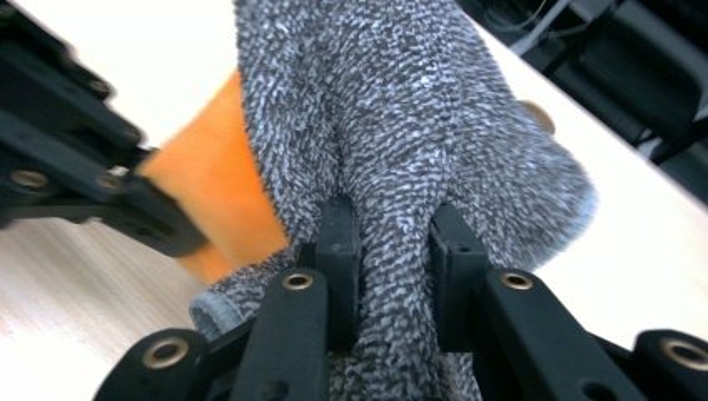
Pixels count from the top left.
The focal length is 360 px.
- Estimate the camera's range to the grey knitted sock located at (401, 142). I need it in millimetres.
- 92 mm
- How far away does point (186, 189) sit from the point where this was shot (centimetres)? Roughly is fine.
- 13 cm
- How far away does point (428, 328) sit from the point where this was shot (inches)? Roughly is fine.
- 3 in
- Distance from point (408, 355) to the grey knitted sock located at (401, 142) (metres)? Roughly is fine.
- 0.05 m
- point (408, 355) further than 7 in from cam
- no
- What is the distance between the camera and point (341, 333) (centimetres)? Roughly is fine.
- 8 cm
